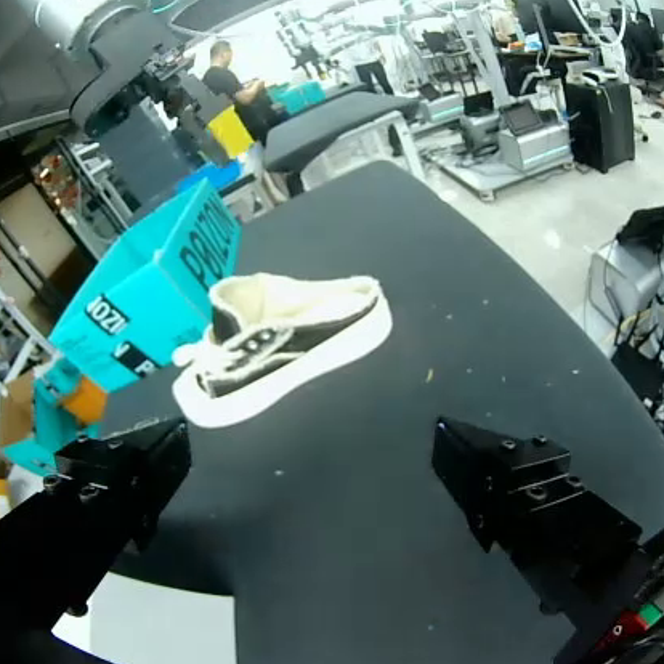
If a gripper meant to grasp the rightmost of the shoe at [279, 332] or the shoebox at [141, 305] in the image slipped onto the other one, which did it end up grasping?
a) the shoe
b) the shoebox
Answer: b
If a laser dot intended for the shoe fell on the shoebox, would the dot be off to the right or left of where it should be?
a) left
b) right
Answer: a
